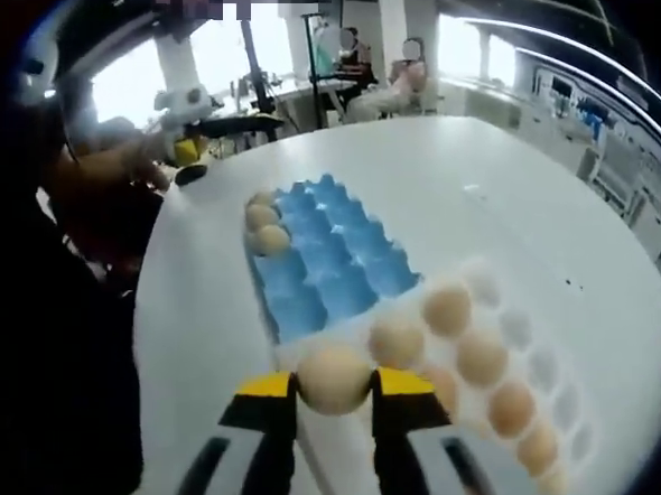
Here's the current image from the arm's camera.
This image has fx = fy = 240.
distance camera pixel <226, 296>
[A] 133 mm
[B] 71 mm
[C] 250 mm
C

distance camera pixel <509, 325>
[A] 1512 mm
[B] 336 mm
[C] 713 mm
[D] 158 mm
D

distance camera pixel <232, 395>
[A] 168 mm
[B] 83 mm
A

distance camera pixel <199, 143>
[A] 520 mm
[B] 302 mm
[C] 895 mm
B

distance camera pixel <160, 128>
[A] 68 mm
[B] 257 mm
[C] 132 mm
B

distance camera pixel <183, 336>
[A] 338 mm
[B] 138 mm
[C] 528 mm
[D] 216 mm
D

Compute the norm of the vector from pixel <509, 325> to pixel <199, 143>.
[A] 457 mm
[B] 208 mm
A

